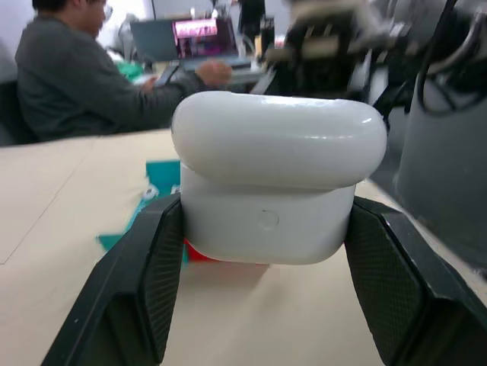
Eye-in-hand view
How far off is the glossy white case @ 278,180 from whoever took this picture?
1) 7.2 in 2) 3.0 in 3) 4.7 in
2

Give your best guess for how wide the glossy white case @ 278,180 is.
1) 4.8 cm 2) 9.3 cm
1

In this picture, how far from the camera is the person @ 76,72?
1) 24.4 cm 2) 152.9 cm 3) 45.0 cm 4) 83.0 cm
4

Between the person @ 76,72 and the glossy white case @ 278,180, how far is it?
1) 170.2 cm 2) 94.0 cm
2

